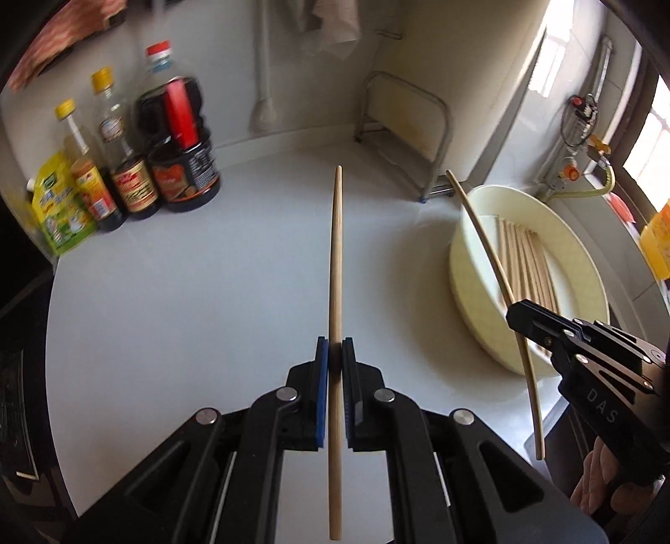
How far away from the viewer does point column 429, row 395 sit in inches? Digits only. 9.1
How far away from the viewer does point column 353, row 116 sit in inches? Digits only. 17.2
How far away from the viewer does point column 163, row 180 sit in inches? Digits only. 11.1
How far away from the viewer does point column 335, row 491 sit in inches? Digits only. 3.7
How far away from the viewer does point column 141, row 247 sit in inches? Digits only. 11.7
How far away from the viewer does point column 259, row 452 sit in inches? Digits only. 2.0
